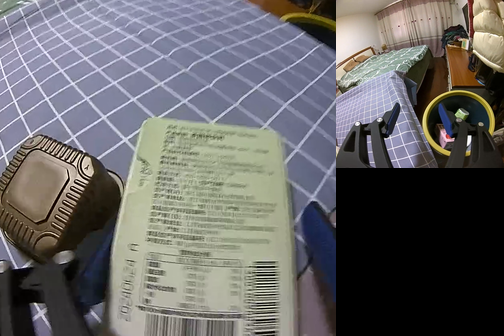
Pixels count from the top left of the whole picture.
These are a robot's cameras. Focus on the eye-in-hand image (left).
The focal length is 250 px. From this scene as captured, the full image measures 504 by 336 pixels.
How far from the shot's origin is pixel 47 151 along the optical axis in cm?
12.3

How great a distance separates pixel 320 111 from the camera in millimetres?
165

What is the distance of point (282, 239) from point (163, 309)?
0.06m

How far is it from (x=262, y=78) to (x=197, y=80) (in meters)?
0.06

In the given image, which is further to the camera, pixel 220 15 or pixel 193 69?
pixel 220 15

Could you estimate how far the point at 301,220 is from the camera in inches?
4.82

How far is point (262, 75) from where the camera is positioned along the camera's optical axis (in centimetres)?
18.9

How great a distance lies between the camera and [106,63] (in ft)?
0.68

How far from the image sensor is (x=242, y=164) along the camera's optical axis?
0.11 m

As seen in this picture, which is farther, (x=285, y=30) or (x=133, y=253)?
(x=285, y=30)

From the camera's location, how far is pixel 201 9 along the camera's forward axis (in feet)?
0.86

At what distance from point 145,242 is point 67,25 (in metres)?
0.29

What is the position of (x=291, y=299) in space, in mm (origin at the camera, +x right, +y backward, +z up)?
(45, -77, -53)

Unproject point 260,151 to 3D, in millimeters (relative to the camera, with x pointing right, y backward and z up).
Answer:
(45, -113, 8)

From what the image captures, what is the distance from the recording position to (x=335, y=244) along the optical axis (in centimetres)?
7.3

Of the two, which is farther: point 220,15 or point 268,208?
point 220,15

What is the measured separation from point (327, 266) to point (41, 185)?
13.3 centimetres

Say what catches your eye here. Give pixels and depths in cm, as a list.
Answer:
- tabletop (146, 47): 21.5 cm
- pale green carton (210, 247): 8.9 cm
- dark ribbed square tub (46, 195): 11.0 cm
